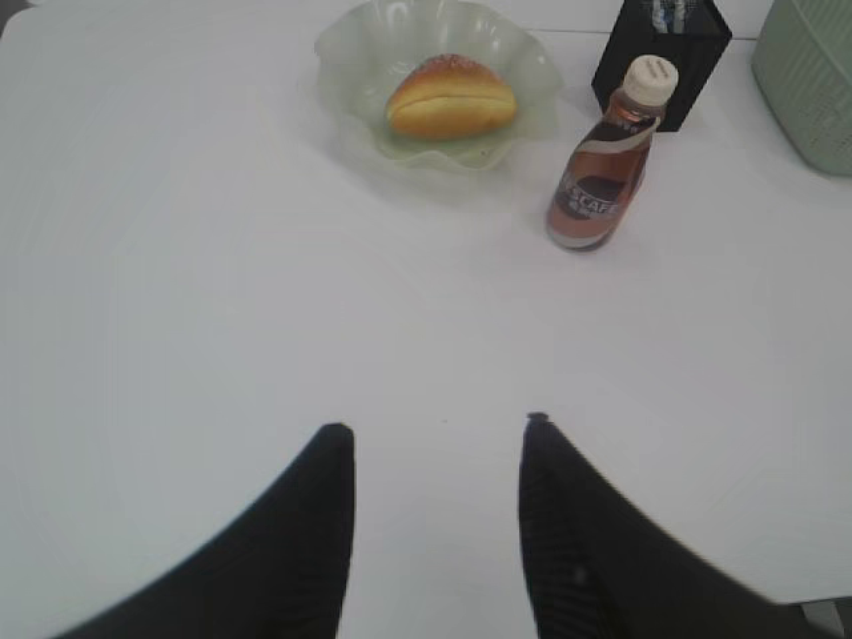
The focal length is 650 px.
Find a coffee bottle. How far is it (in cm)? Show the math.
Pixel: (602, 179)
Edges: (567, 247), (661, 59)
Apparent size = √((661 - 567)² + (247 - 59)²) = 210 px
Real size ≈ 16.1 cm
Distance from the camera = focal length · real size / apparent size = 650 · 16.1 / 210 = 49.8 cm
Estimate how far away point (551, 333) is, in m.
0.494
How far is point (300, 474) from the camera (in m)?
0.097
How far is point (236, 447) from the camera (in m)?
0.419
